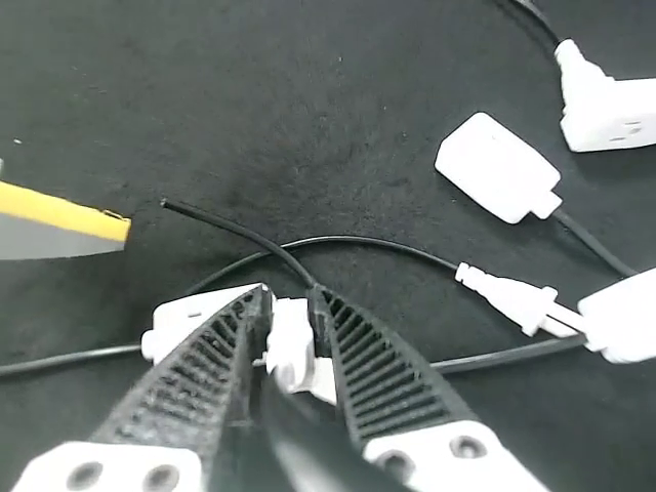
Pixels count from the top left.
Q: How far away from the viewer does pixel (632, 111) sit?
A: 214 millimeters
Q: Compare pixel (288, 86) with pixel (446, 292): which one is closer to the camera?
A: pixel (446, 292)
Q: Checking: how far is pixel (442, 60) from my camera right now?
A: 263 millimeters
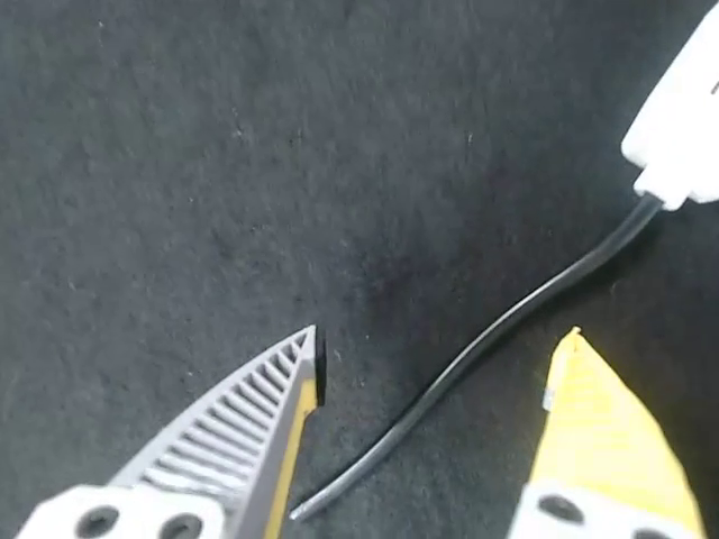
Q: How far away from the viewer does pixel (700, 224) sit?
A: 137 millimeters
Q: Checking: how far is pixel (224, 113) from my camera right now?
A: 158 millimeters
